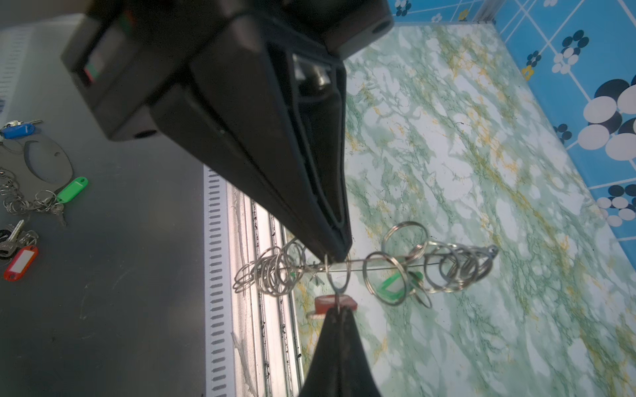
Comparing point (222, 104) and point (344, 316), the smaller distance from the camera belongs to point (222, 104).
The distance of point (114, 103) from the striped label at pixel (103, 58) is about 12 mm.
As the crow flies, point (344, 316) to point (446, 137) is 537 mm.
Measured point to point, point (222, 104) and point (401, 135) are 497 mm apart.
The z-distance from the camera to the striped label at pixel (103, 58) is 68 mm.
